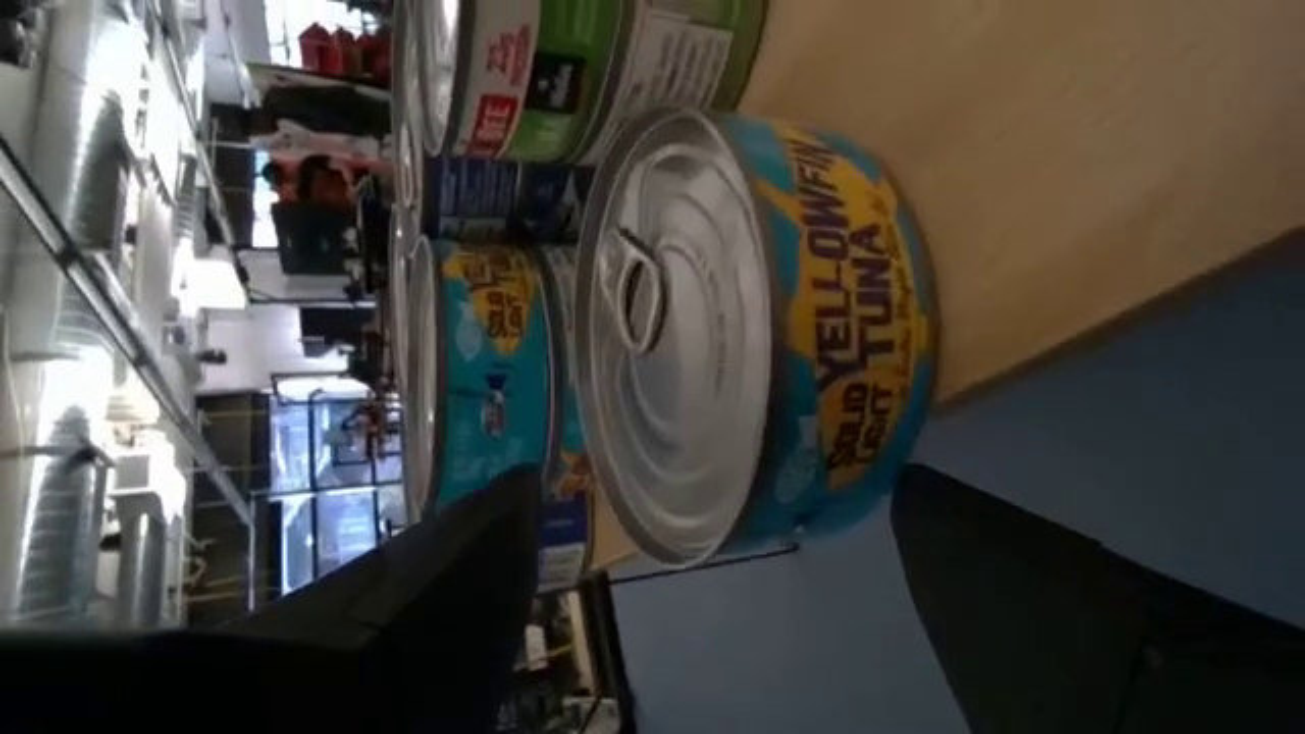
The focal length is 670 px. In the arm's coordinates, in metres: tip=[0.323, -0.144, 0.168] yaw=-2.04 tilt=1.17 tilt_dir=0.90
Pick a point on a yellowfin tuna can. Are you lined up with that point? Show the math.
Yellowfin tuna can: at (745, 335)
Going straight down, the gripper lands at: (747, 479)
Gap right in the image ≈ 0.001 m
Gap up in the image ≈ 0.024 m
Image right, in the arm's axes = (cos(yaw), sin(yaw)) = (cos(-2.04), sin(-2.04)) = (-0.452, -0.892)
Image up, in the arm's axes = (-sin(yaw), cos(yaw)) = (0.892, -0.452)
Move = gap right · image right + gap up · image up = 0.001 · (-0.452, -0.892) + 0.024 · (0.892, -0.452) = (0.021, -0.012) m
New position = tip + move = (0.323, -0.144) + (0.021, -0.012) = (0.344, -0.156) m
Length of the move = √(0.021² + (-0.012)²) = 0.024 m
Lined up (within 0.02 m)? 0.024 ≥ 0.02, so no
